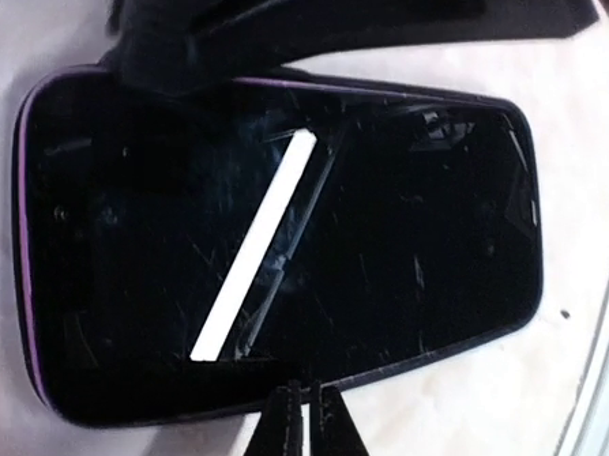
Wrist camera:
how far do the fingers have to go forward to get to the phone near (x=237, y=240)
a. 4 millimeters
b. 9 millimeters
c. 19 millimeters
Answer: c
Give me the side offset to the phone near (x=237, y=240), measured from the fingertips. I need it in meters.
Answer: left by 0.014 meters
